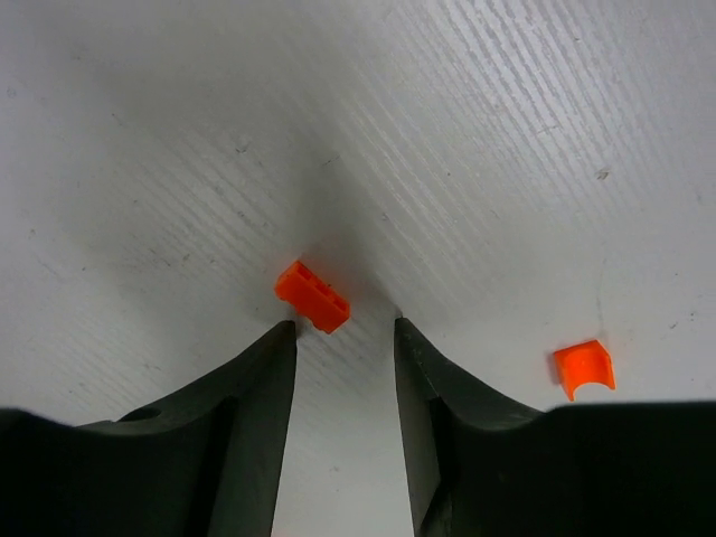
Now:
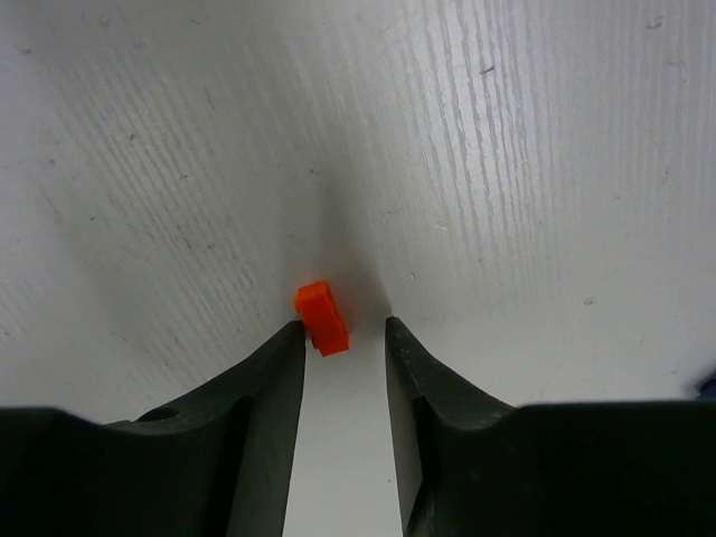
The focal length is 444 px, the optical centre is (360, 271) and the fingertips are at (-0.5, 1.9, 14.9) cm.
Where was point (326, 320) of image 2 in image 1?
[317, 300]
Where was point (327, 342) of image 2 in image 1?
[321, 319]
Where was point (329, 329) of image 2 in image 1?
[322, 307]
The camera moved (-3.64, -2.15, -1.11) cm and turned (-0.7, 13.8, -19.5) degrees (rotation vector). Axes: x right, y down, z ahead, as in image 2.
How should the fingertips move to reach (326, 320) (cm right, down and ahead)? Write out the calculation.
In image 1: (317, 300)
Lens distortion: small
With the camera's turn undone = (317, 300) rotated by (0.7, -13.8, 19.5) degrees = (200, 260)
Parallax in x = 200 - 326 = -126 px
Pixels from centre = 200 - 360 = -160 px
Depth = (focal length * move right - pixels from centre * move ahead) / parallax = (444 * (-3.64) - (-160) * (-1.11)) / (-126) = (-1616.16 - 177.6) / (-126) = -1793.76 / (-126) = 14.2 cm
Right of the camera = (x - centre x) * depth / focal length = (326 - 360) * 14.2 / 444 = -1.1 cm
Down from the camera = (y - centre y) * depth / focal length = (320 - 271) * 14.2 / 444 = 1.6 cm
Offset = (right, down, depth) - fingertips = (-1.1, 1.6, 14.2) - (-0.5, 1.9, 14.9) = (-0.6, -0.3, -0.7) cm
Between the fingers? yes
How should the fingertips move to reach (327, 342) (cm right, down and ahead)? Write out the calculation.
In image 1: (321, 319)
Lens distortion: small
With the camera's turn undone = (321, 319) rotated by (0.7, -13.8, 19.5) degrees = (197, 281)
Parallax in x = 197 - 327 = -130 px
Pixels from centre = 197 - 360 = -163 px
Depth = (focal length * move right - pixels from centre * move ahead) / parallax = (444 * (-3.64) - (-163) * (-1.11)) / (-130) = (-1616.16 - 180.93) / (-130) = -1797.09 / (-130) = 13.8 cm
Right of the camera = (x - centre x) * depth / focal length = (327 - 360) * 13.8 / 444 = -1.0 cm
Down from the camera = (y - centre y) * depth / focal length = (342 - 271) * 13.8 / 444 = 2.2 cm
Offset = (right, down, depth) - fingertips = (-1.0, 2.2, 13.8) - (-0.5, 1.9, 14.9) = (-0.5, 0.3, -1.1) cm
Between the fingers? yes
